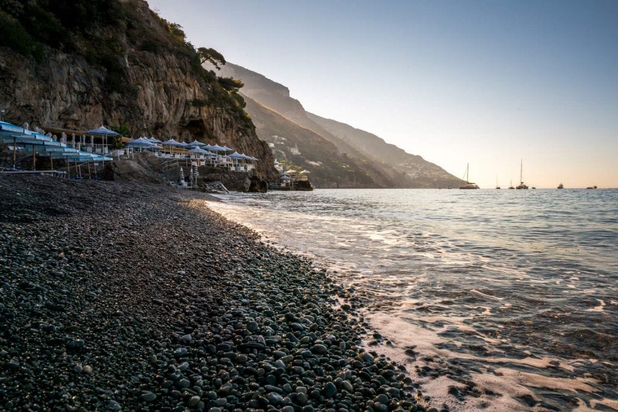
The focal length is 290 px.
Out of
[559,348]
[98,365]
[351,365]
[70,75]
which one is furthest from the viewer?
[70,75]

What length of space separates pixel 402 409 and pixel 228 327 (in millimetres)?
2403

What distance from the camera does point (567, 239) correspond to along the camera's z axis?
13977 millimetres

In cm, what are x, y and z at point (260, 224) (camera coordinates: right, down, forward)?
(-257, 99, 1538)

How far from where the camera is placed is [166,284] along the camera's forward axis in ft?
17.0

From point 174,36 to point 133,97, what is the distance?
92.9 feet

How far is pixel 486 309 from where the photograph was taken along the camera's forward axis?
5684 millimetres

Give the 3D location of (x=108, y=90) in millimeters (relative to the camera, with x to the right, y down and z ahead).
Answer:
(-27592, -15850, 39969)

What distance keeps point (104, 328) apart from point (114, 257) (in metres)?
2.72

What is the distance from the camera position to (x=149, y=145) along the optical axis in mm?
37281

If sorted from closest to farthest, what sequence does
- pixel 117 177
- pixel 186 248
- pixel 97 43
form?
pixel 186 248
pixel 117 177
pixel 97 43

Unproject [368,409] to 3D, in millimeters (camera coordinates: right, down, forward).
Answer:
(603, 2070, 2949)

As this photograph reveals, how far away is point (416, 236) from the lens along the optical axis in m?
13.7

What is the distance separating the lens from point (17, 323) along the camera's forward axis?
3201 millimetres

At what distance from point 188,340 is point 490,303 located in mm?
5713

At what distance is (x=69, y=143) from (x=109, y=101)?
13.1m

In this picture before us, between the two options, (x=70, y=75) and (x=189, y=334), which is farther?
(x=70, y=75)

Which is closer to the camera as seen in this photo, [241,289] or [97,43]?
[241,289]

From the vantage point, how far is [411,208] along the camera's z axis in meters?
32.5

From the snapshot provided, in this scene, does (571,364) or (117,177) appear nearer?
(571,364)

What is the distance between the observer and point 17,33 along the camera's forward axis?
88.3ft

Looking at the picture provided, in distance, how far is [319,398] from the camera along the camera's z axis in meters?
3.05

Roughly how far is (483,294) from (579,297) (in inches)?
76.4
